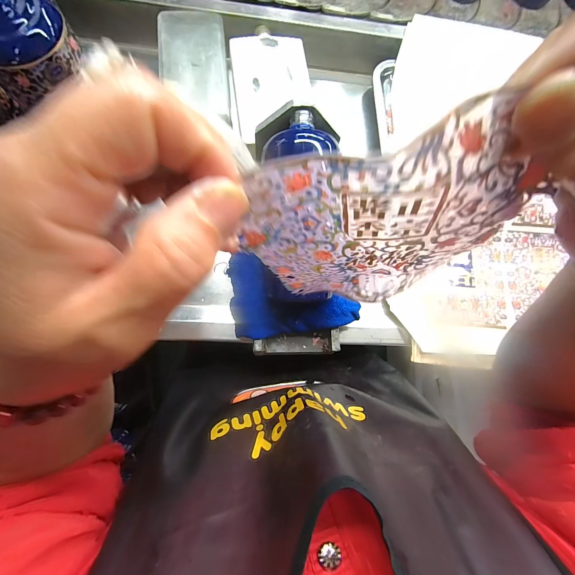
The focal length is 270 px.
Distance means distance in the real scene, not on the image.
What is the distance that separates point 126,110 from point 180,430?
26.3 cm

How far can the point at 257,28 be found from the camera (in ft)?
1.360

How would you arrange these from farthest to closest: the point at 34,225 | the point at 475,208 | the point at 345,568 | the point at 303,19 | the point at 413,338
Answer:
the point at 303,19 > the point at 413,338 > the point at 345,568 > the point at 475,208 > the point at 34,225

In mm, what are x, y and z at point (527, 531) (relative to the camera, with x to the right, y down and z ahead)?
(142, 144, 160)

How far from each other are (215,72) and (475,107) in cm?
40.4

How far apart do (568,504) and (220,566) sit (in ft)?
0.695

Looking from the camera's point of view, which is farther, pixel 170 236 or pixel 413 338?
pixel 413 338

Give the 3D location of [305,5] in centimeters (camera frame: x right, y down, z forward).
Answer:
(2.9, -43.9, 42.3)

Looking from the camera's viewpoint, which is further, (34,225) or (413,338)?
(413,338)

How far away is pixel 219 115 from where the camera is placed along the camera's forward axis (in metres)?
0.357

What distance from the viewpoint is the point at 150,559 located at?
0.149 metres

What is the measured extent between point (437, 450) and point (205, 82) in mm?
486

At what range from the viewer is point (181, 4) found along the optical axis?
0.390 metres

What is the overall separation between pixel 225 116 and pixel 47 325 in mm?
372

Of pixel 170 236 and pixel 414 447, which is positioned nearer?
pixel 170 236

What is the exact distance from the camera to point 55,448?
0.588 feet

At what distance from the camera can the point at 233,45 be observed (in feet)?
1.268

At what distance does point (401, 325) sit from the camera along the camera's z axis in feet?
1.206

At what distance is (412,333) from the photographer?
36.3cm

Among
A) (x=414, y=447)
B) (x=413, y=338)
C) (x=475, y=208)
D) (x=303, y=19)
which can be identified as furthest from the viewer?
(x=303, y=19)

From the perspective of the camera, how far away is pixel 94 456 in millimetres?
216

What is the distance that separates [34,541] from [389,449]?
23.7 centimetres

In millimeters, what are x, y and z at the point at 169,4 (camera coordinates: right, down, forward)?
(-169, -405, 390)
